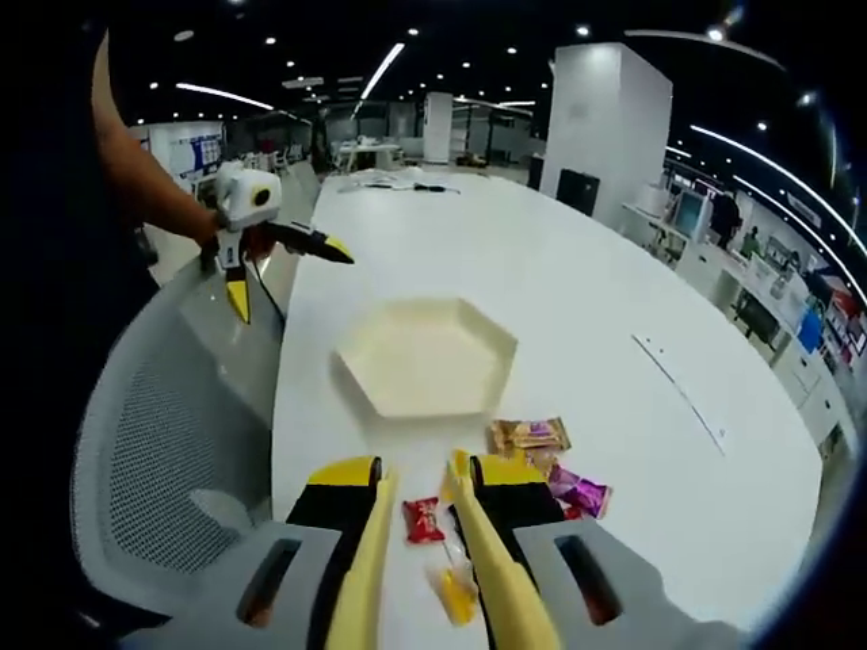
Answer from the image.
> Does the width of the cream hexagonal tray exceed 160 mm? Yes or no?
yes
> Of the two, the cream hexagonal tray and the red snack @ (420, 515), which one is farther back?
the cream hexagonal tray
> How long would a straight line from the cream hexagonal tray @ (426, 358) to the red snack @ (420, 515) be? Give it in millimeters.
roughly 197 mm
